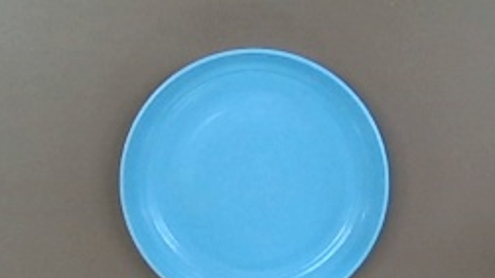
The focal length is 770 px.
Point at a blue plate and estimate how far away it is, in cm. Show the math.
Position in the image: (255, 162)
Endpoints: (121, 182), (387, 182)
Apparent span = 387 - 121 = 266 px
Real span: about 20.0 cm
Depth = focal length * real span / apparent span = 770 * 20.0 / 266 = 57.9 cm
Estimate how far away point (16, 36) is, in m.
0.57
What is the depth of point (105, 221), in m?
0.59
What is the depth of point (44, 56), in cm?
56.9
